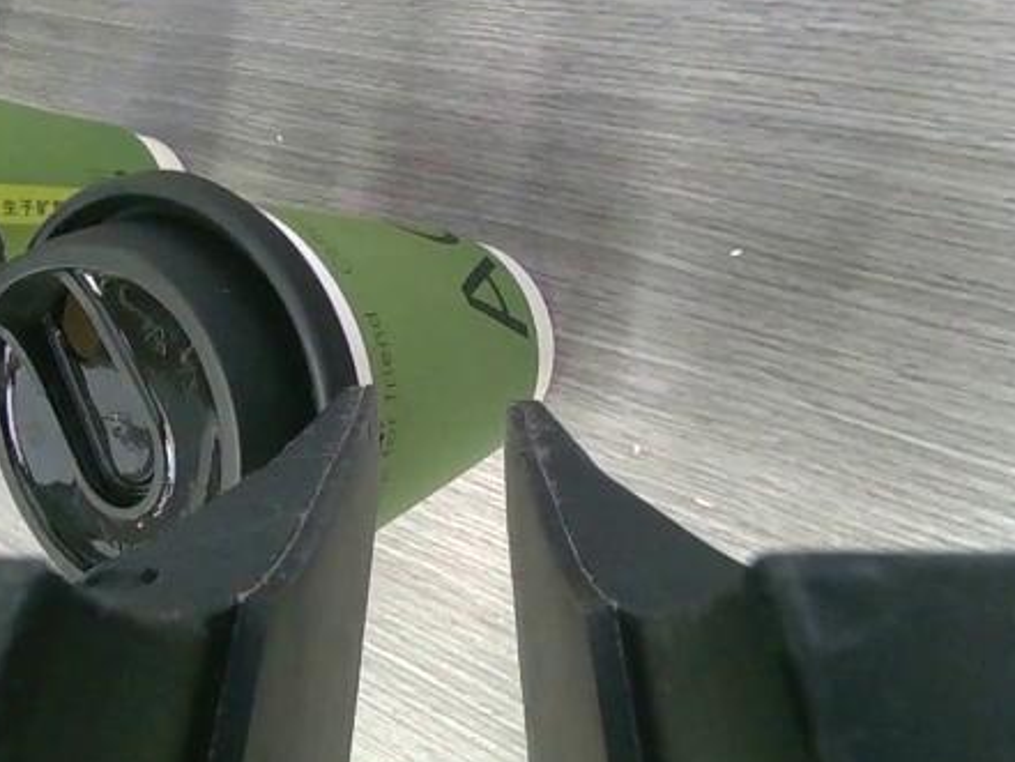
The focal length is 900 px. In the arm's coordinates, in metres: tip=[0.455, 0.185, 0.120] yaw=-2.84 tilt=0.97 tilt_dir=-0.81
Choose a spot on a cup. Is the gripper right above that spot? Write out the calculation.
Cup: pixel (8, 159)
Going straight down, the gripper lands at: (654, 367)
Gap right in the image ≈ -0.165 m
Gap up in the image ≈ 0.056 m
Image right, in the arm's axes = (cos(yaw), sin(yaw)) = (cos(-2.84), sin(-2.84)) = (-0.955, -0.297)
Image up, in the arm's axes = (-sin(yaw), cos(yaw)) = (0.297, -0.955)
Move = gap right × image right + gap up × image up = -0.165 × (-0.955, -0.297) + 0.056 × (0.297, -0.955) = (0.174, -0.004) m
Target = tip + move = (0.455, 0.185) + (0.174, -0.004) = (0.629, 0.181) m
Distance to move = √(0.174² + (-0.004)²) = 0.174 m
Lined up (within 0.02 m)? 0.174 ≥ 0.02, so no
